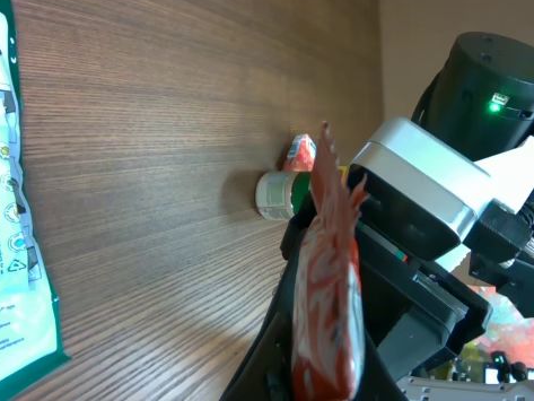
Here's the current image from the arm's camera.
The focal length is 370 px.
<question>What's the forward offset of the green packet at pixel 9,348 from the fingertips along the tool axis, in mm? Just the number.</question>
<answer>102</answer>
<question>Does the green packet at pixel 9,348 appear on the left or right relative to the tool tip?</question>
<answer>left</answer>
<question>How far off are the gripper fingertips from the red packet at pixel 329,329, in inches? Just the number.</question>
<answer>1.1</answer>
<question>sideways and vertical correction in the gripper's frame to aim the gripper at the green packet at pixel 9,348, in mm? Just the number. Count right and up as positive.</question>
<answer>-205, -124</answer>
